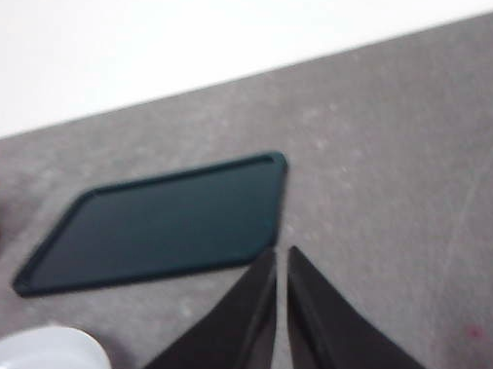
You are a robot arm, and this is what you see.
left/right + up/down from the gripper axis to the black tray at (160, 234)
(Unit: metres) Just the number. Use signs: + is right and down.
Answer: (-0.117, 0.154)
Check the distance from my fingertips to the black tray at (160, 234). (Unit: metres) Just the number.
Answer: 0.331
